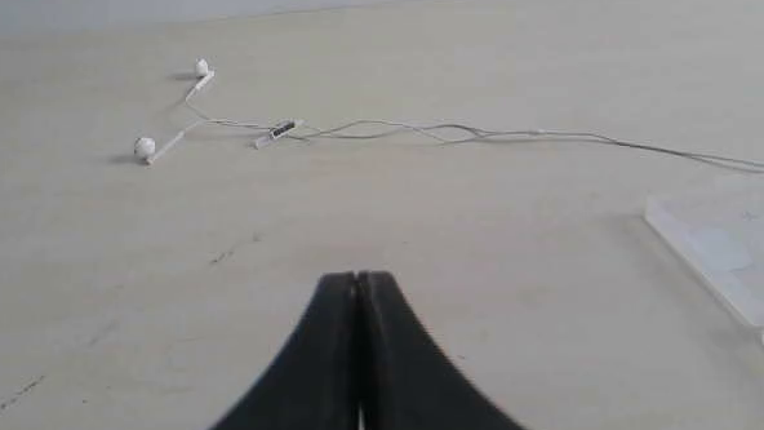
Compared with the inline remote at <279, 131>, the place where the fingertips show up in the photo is lower.
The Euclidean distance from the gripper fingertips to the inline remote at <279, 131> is 37 cm.
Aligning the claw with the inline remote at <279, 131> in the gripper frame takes 5 cm to the left and 8 cm down.
